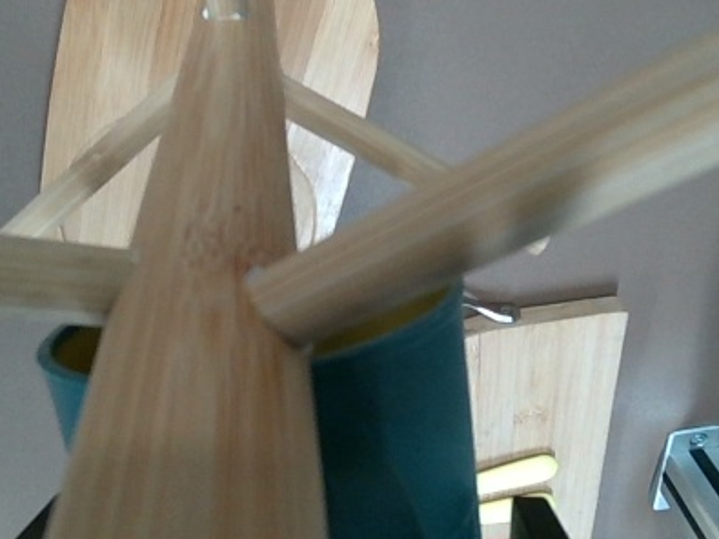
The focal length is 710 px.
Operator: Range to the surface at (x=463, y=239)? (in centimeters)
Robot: 7.1 cm
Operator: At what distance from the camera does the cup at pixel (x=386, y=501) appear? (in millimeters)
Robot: 111 mm
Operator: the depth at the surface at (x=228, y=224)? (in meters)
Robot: 0.098 m
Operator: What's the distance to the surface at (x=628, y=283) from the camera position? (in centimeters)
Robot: 40.3 cm
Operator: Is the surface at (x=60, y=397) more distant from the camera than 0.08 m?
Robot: yes
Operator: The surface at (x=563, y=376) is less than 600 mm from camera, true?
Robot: yes
